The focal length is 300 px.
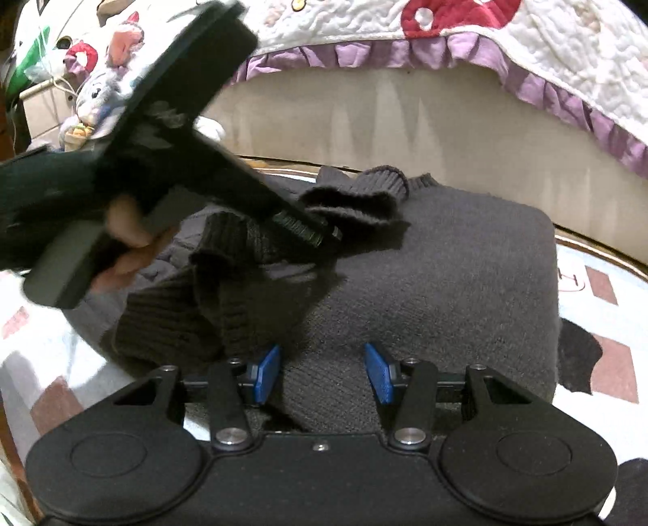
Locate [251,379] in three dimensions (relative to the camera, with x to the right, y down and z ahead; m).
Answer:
(-0.021, 0.031, 0.092)

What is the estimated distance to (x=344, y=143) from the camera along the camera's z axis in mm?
473

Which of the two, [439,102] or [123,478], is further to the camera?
[439,102]

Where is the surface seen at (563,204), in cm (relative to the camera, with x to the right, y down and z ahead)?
(37.4, -11.9, 32.6)

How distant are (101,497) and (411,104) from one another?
1.605 ft

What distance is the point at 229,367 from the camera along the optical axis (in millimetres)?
96

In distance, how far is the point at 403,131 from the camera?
1.338 ft

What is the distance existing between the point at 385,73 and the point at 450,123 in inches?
4.77

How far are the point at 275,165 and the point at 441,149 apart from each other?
0.317m

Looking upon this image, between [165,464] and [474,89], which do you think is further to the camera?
[474,89]

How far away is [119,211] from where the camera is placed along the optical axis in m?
0.102

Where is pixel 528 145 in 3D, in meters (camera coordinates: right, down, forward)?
(0.302, -0.197, 0.313)

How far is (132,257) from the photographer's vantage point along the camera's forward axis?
0.126 m

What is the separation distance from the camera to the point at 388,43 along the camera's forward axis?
12.41 inches

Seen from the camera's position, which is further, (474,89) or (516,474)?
(474,89)

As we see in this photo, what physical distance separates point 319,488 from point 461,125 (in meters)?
0.459

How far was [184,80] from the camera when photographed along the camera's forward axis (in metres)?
0.085

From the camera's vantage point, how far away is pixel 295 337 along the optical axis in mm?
143

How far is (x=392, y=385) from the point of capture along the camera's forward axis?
9.0cm

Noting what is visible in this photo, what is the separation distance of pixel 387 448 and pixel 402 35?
46.1 centimetres

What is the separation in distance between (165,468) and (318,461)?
0.030 meters

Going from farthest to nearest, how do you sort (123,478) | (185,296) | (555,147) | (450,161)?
(450,161) > (555,147) > (185,296) > (123,478)

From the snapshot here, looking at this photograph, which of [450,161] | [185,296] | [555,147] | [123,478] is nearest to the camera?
[123,478]
